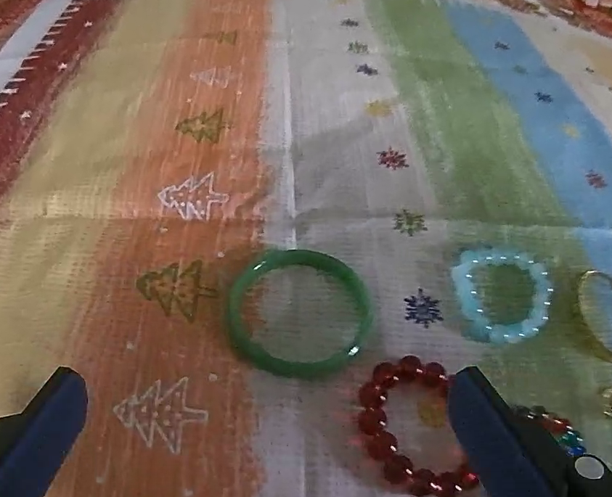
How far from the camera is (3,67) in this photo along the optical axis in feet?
1.20

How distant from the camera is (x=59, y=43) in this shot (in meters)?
0.40

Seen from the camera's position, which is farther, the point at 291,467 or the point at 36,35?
the point at 36,35

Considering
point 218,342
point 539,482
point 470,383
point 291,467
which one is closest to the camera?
point 539,482

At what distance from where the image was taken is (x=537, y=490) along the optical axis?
0.07 metres

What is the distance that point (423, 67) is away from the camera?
0.40 m

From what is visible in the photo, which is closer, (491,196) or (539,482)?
(539,482)

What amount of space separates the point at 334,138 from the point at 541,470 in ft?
0.91

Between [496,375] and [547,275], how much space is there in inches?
3.32

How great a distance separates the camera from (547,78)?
0.43m

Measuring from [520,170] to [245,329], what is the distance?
245 mm

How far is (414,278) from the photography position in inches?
9.83

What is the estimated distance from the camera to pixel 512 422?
0.09 m

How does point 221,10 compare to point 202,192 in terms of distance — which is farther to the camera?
point 221,10

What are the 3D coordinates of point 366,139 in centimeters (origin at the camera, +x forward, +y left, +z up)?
(31.9, -4.5, 8.0)

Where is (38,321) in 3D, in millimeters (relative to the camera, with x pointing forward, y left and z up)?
(204, 141, -39)

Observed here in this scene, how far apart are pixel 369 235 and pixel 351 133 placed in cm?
9.5

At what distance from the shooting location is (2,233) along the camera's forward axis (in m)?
0.24

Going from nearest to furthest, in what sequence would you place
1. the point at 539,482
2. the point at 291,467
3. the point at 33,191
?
the point at 539,482 → the point at 291,467 → the point at 33,191

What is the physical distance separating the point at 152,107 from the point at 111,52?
123 millimetres

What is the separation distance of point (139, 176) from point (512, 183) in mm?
268

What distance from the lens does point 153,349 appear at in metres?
0.20

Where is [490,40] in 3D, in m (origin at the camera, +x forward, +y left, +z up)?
(0.467, -0.229, 0.250)
